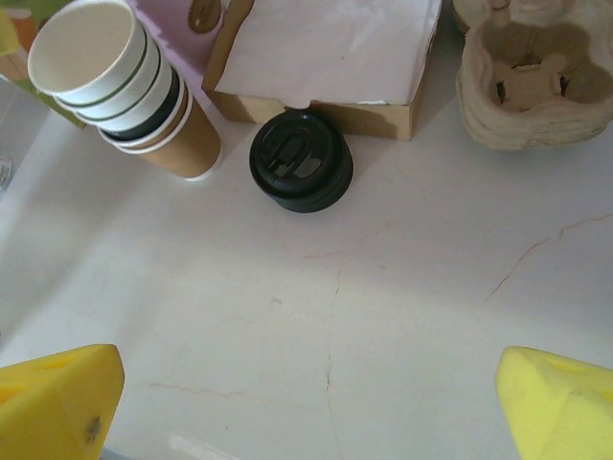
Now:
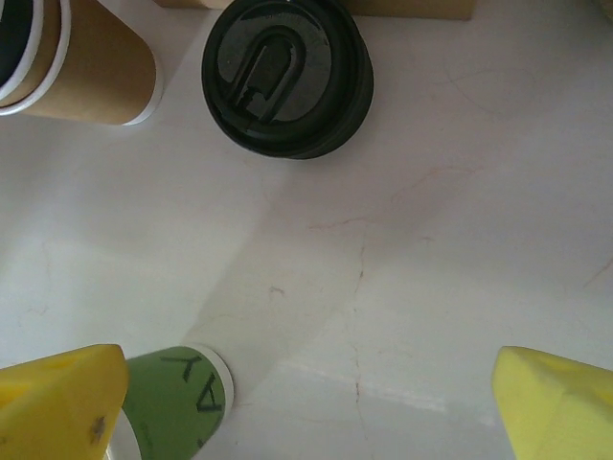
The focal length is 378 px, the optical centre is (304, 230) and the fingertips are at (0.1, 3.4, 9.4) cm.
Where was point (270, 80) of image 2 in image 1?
[290, 156]
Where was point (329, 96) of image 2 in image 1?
[323, 166]
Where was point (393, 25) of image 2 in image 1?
[364, 140]
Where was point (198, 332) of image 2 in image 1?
[213, 331]
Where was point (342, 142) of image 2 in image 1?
[332, 202]
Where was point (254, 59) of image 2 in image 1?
[282, 145]
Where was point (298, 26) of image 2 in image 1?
[309, 131]
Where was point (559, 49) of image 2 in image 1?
[461, 158]
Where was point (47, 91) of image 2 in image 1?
[165, 144]
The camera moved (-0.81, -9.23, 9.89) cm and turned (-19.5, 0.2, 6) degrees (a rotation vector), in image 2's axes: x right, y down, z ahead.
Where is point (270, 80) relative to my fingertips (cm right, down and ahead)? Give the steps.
Match in image 1: (290, 156)
Lens distortion: small
With the camera's turn undone = (290, 156) rotated by (19.5, -0.2, -6) degrees = (270, 9)
Parallax in y = 9 − 80 = -71 px
Pixels from centre = 9 − 230 = -221 px
Depth = (focal length × move down − pixels from centre × move ahead) / parallax = (378 × (-9.23) − (-221) × 9.89) / (-71) = (-3488.94 − (-2185.69)) / (-71) = -1303.25 / (-71) = 18.4 cm
Right of the camera = (x − centre x) × depth / focal length = (270 − 304) × 18.4 / 378 = -1.7 cm
Down from the camera = (y − centre y) × depth / focal length = (80 − 230) × 18.4 / 378 = -7.3 cm
From the fingertips = (right, down, depth) − fingertips = (-1.7, -7.3, 18.4) − (0.1, 3.4, 9.4) = (-1.8, -10.7, 9.0) cm
Between the fingers? no
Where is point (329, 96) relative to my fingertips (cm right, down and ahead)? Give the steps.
Match in image 1: (323, 166)
Lens distortion: small
With the camera's turn undone = (323, 166) rotated by (19.5, -0.2, -6) degrees = (309, 18)
Parallax in y = 18 − 96 = -78 px
Pixels from centre = 18 − 230 = -212 px
Depth = (focal length × move down − pixels from centre × move ahead) / parallax = (378 × (-9.23) − (-212) × 9.89) / (-78) = (-3488.94 − (-2096.68)) / (-78) = -1392.26 / (-78) = 17.8 cm
Right of the camera = (x − centre x) × depth / focal length = (329 − 304) × 17.8 / 378 = 1.2 cm
Down from the camera = (y − centre y) × depth / focal length = (96 − 230) × 17.8 / 378 = -6.3 cm
From the fingertips = (right, down, depth) − fingertips = (1.2, -6.3, 17.8) − (0.1, 3.4, 9.4) = (1.1, -9.7, 8.4) cm
Between the fingers? no
